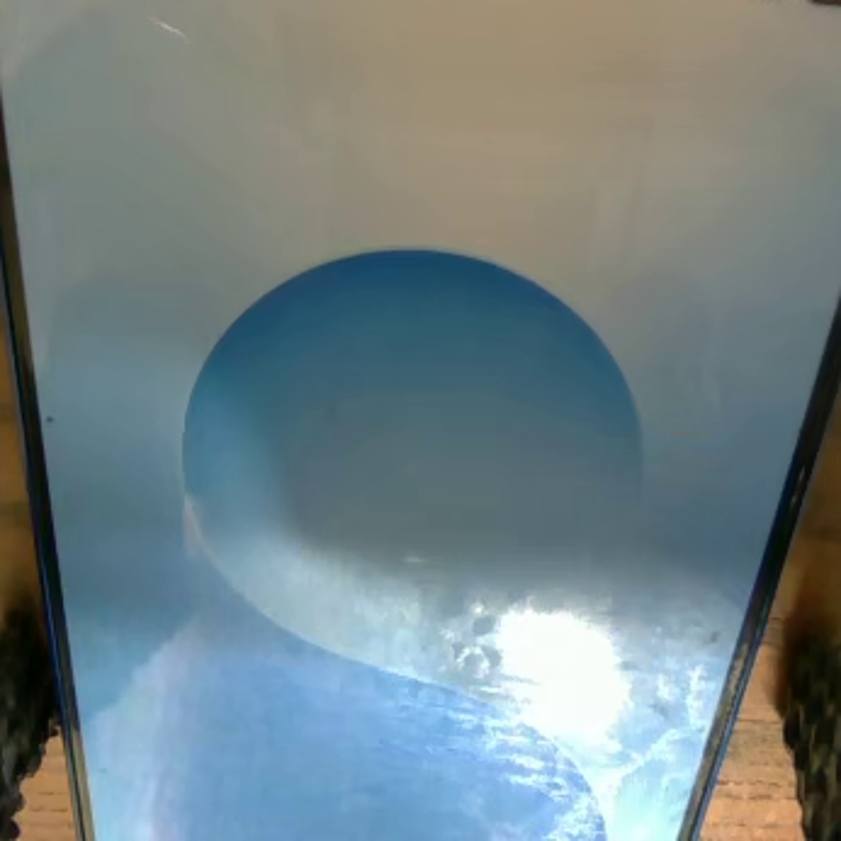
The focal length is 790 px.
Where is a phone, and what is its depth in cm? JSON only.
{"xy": [443, 217], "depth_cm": 6.6}
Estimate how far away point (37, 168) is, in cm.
6.5
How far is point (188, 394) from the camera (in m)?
0.073
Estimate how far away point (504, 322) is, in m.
0.070
